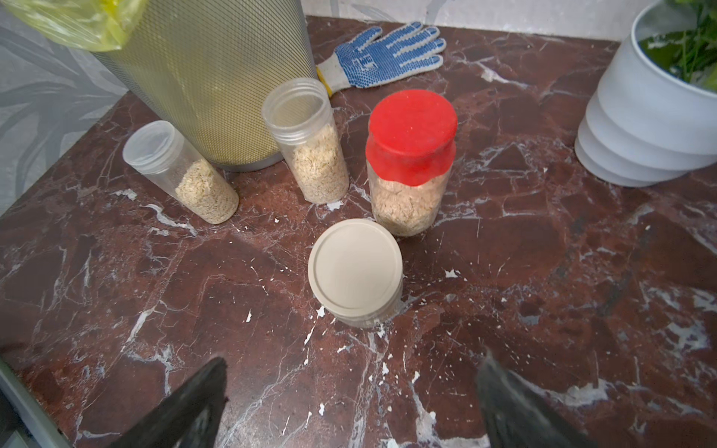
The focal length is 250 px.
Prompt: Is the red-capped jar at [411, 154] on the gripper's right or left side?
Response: My answer: right.

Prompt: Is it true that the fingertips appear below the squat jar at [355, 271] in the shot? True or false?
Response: True.

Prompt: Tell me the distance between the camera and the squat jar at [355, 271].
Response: Close to 20.2 cm.

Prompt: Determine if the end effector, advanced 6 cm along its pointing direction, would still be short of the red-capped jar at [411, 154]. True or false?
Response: True.

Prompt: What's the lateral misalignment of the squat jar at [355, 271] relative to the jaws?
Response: Estimate: 0.3 cm to the right.

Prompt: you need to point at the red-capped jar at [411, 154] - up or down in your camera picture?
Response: In the picture, up.

